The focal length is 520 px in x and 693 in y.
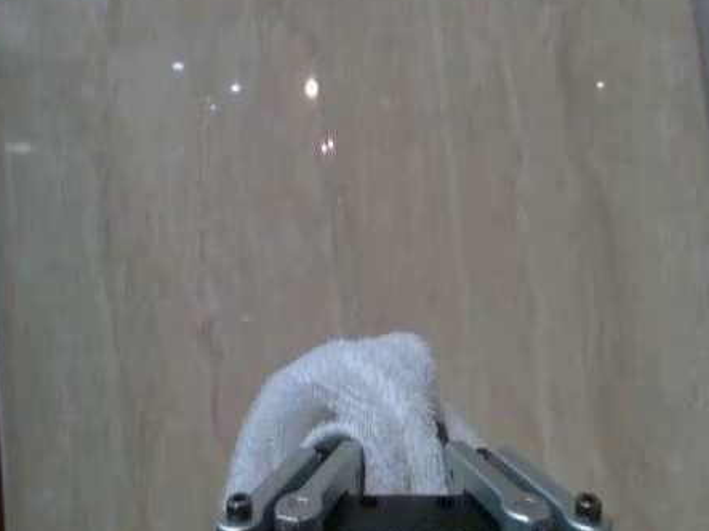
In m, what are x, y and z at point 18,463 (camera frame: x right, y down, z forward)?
(-0.221, 0.098, 0.349)

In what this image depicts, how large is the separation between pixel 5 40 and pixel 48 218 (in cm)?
10.1

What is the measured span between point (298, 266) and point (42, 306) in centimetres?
17.4

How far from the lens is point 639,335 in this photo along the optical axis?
1.055ft

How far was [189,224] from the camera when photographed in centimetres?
35.1

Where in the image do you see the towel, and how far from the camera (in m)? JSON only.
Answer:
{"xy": [344, 395], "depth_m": 0.181}

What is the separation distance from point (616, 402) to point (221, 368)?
9.89 inches

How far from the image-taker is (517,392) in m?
0.326

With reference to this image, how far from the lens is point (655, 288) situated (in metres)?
0.323

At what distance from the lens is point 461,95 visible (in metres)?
0.342

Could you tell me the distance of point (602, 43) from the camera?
0.337 meters

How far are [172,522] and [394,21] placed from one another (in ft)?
0.937

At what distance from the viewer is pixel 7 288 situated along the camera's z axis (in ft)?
1.177

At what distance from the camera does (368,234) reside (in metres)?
0.341

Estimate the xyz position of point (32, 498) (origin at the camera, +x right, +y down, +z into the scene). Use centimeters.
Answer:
(-21.0, 11.4, 34.7)
